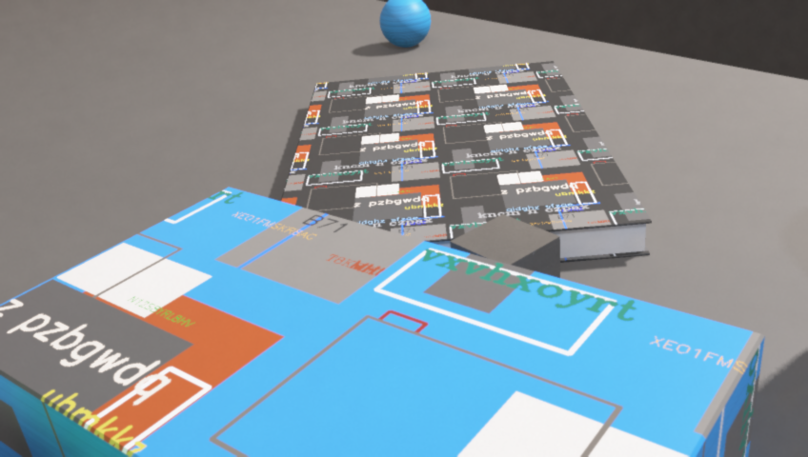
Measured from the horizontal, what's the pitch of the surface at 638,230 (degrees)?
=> 90 degrees
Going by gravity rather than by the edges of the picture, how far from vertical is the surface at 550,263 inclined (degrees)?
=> 0 degrees
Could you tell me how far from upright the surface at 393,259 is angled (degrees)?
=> 90 degrees
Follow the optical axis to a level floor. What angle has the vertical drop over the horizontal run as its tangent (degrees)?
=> 28 degrees
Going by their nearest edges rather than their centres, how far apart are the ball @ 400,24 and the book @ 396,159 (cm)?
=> 11 cm
